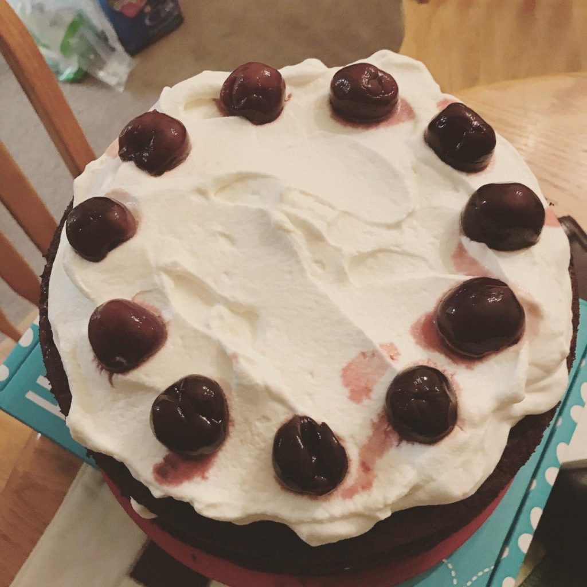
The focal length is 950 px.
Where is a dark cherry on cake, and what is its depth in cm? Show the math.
Pixel: (480, 317)
Edge pixels: (437, 324), (523, 311)
Span in pixels = sqrt((523 - 437)**2 + (324 - 311)**2) = 87 px
Actual span ~ 2.7 cm
Distance = focal length * actual span / span in pixels = 950 * 2.7 / 87 = 29.5 cm
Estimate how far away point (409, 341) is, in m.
0.297
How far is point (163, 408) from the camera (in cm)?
27.9
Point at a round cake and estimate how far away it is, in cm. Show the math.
Pixel: (308, 314)
Edge pixels: (44, 310), (575, 318)
Span in pixels = sqrt((575 - 44)**2 + (318 - 310)**2) = 531 px
Actual span ~ 16.9 cm
Distance = focal length * actual span / span in pixels = 950 * 16.9 / 531 = 30.2 cm
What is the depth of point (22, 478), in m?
0.399
